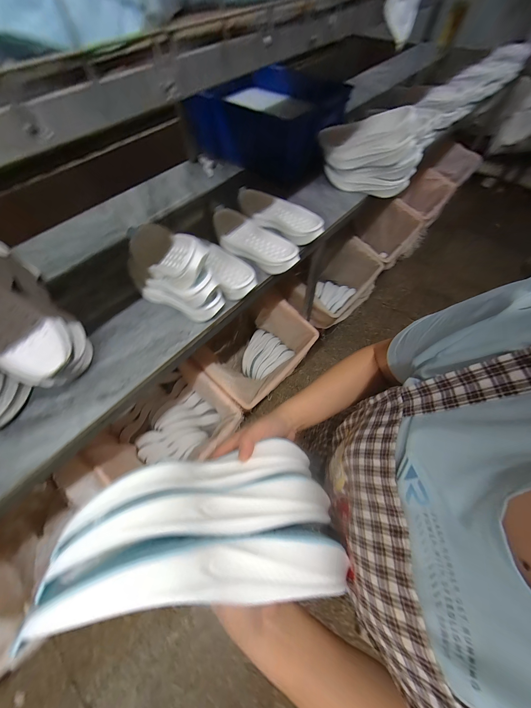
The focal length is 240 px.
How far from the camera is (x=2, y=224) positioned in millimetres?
1330

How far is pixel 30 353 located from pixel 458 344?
586 mm

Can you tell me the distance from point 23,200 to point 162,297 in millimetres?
1530

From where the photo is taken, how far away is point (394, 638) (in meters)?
0.18

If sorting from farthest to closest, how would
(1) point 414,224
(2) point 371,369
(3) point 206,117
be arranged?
(1) point 414,224
(3) point 206,117
(2) point 371,369

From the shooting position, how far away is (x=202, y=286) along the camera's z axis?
458 mm

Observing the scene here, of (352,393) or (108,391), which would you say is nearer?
(352,393)

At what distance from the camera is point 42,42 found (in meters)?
0.17

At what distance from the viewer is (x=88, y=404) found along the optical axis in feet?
1.53

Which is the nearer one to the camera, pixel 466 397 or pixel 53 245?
pixel 466 397

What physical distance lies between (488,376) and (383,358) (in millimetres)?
181

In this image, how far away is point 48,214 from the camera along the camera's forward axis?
4.594 ft

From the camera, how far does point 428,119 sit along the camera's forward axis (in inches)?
31.69

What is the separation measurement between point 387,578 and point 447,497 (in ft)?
0.28

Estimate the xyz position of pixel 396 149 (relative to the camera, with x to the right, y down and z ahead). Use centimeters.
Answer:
(37.2, -58.1, 67.4)

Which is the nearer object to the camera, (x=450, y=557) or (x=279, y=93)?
(x=450, y=557)

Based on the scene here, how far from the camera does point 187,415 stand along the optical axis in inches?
44.25

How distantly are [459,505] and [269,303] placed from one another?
3.436 feet

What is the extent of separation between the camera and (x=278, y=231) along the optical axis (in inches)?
26.95

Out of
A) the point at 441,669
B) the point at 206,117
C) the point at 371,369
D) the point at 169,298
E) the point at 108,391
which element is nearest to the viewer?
the point at 441,669

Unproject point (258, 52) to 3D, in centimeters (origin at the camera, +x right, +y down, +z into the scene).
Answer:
(-0.9, -35.5, 28.0)

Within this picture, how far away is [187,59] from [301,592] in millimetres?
521

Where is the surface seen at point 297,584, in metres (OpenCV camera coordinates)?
(0.029, 0.211, 0.217)
